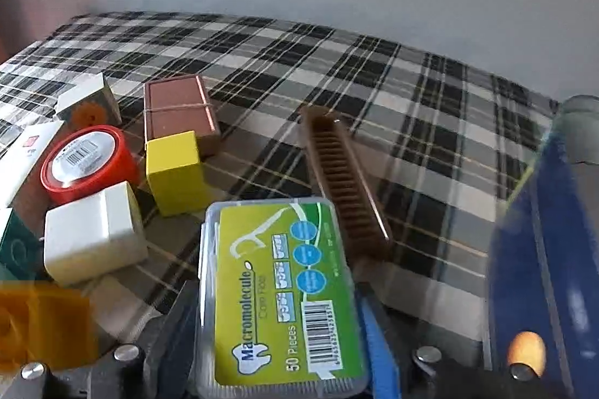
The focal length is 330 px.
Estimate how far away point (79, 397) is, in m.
0.061
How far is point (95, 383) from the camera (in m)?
0.062
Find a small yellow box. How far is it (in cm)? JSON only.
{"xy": [174, 170], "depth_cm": 14.1}
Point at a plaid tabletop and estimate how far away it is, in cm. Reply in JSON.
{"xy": [326, 67], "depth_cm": 25.7}
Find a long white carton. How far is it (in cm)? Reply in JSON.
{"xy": [17, 164], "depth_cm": 15.5}
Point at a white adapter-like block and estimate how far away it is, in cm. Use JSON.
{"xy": [91, 239], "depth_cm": 12.6}
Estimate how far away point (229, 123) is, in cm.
20.8
